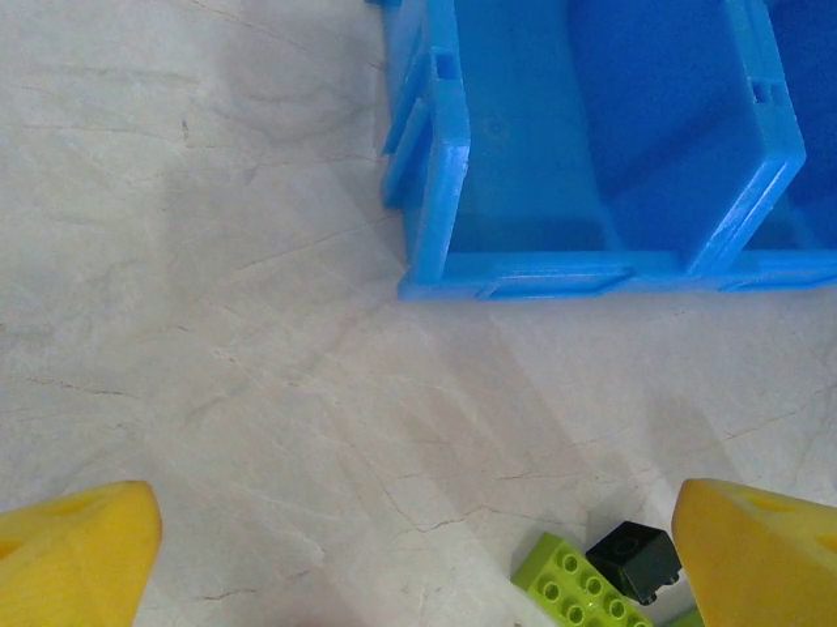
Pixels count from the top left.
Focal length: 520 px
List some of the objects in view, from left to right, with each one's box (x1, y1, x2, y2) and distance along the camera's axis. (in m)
- blue plastic bin: [383, 0, 804, 299]; 0.318 m
- lime green toy brick: [511, 533, 651, 627]; 0.245 m
- black toy brick: [586, 521, 681, 605]; 0.243 m
- blue plastic bin: [723, 0, 837, 290]; 0.349 m

